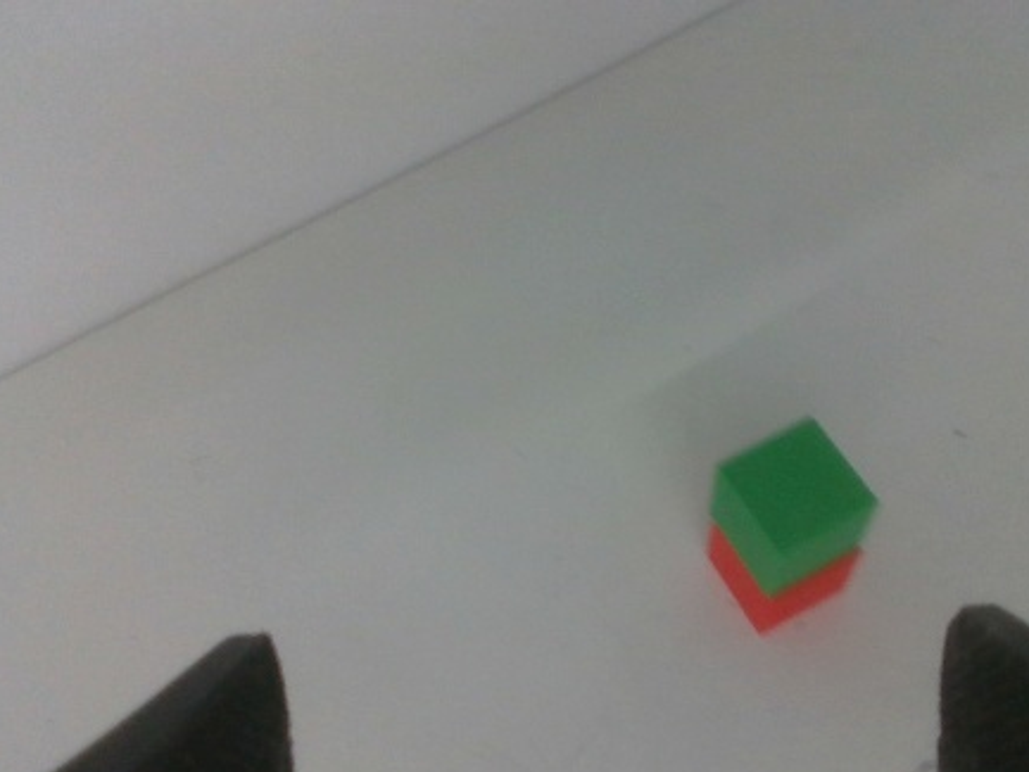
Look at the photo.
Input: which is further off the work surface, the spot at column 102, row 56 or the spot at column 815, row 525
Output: The spot at column 102, row 56.
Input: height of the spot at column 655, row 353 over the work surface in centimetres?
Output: 0.0 cm.
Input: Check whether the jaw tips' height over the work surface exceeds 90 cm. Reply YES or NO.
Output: NO.
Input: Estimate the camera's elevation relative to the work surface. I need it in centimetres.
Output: 51.0 cm.
